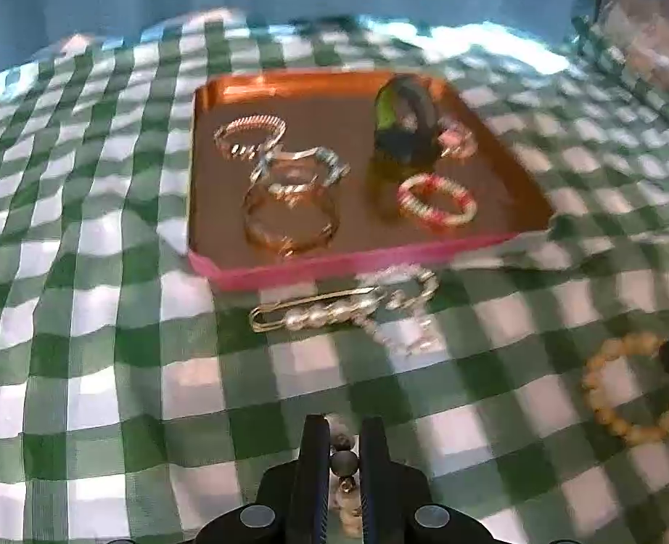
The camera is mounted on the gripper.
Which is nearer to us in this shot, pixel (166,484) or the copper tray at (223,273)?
Pixel (166,484) is nearer.

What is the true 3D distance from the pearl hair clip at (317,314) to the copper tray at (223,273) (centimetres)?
I'd say 5.8 centimetres.

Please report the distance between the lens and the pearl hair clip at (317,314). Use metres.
It's about 0.237 metres away.

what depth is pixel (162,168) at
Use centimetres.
Pixel (162,168) sits about 32.4 centimetres away.

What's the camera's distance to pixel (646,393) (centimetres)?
It's roughly 21.8 centimetres from the lens.

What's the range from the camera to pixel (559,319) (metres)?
0.252 metres from the camera.

